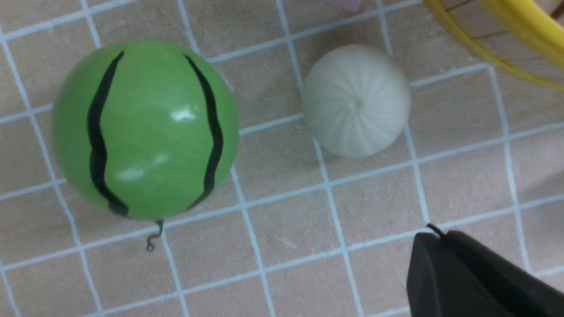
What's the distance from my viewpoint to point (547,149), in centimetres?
Roughly 21.3 cm.
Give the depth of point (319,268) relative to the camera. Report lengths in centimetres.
Roughly 22.8 cm from the viewpoint.
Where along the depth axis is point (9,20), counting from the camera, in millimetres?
I'd estimate 213 mm.
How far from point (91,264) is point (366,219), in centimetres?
About 16.1 cm.
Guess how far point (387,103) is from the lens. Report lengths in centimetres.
The camera is 17.7 cm from point (387,103).
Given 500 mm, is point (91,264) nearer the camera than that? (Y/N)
Y
